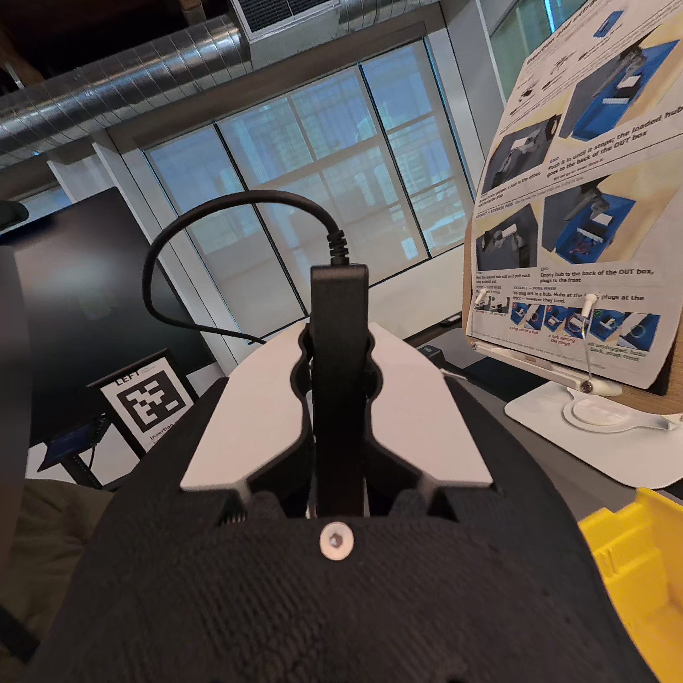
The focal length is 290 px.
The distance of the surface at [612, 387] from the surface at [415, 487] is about 12.7 in.
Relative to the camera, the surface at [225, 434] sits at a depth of 2.9 in.
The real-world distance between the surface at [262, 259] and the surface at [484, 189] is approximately 111.2 in.
